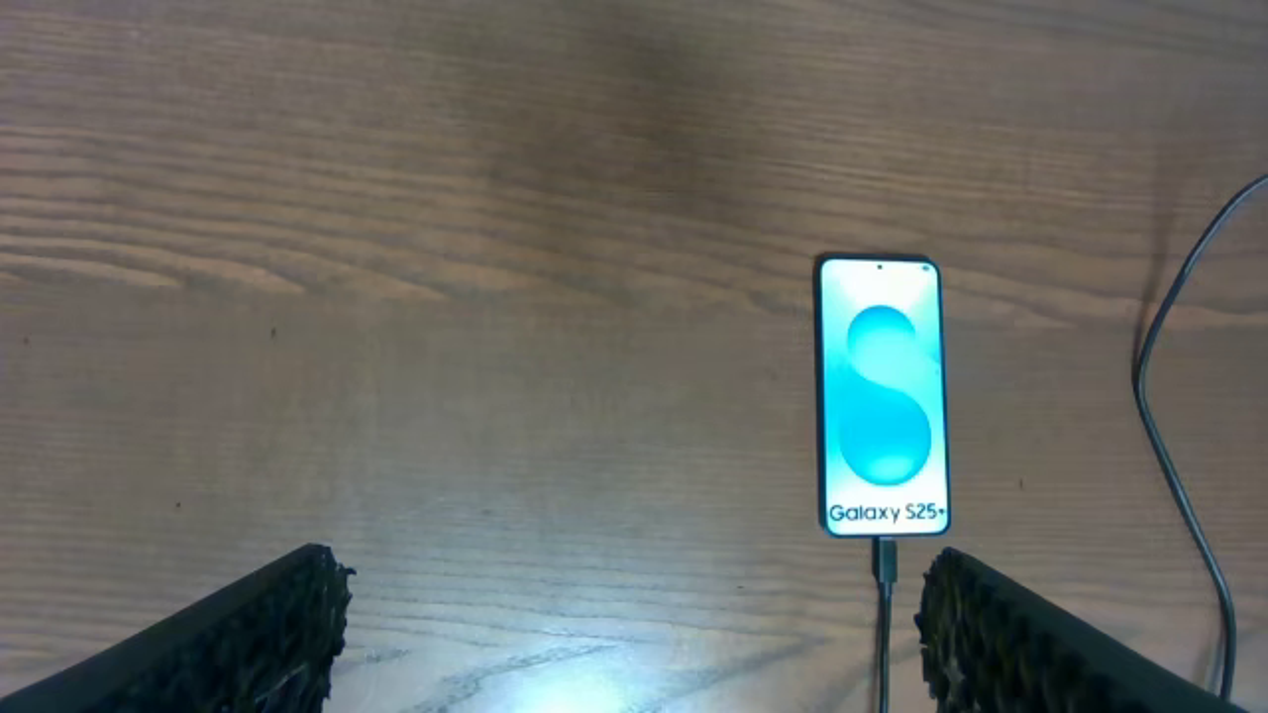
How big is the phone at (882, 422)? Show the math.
Physical size ≈ 15.8 cm
Endpoints: (879, 257), (885, 536)
Size in the image = sqrt((885 - 879)^2 + (536 - 257)^2) = 279 px
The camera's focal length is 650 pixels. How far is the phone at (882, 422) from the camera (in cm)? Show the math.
Distance = focal length * physical size / size in the image = 650 * 15.8 / 279 = 36.8 cm
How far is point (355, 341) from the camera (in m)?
0.335
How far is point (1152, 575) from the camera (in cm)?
38.2
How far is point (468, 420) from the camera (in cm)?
33.9
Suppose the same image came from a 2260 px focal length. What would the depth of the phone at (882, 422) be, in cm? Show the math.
Distance = focal length * physical size / size in the image = 2260 * 15.8 / 279 = 128.0 cm
